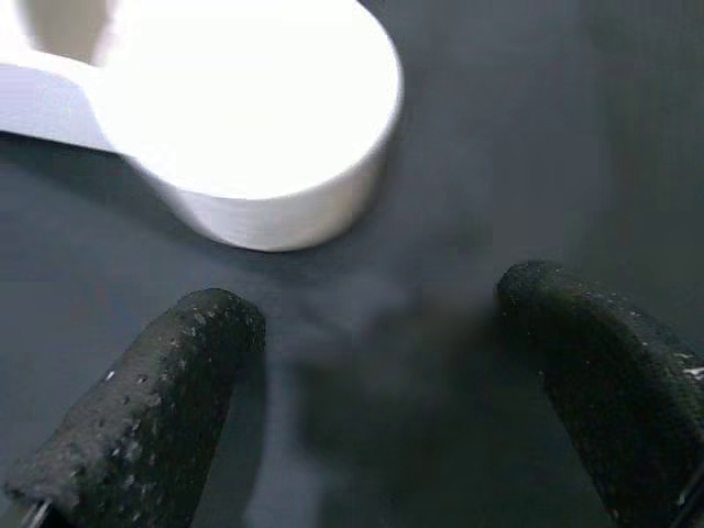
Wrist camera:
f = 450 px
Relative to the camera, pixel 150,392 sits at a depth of 2.4 inches.
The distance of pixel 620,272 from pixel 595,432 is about 2.5 inches.
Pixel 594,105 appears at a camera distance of 5.7 inches.
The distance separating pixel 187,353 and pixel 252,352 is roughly 1.4 inches.
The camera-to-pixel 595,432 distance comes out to 3.0 inches.
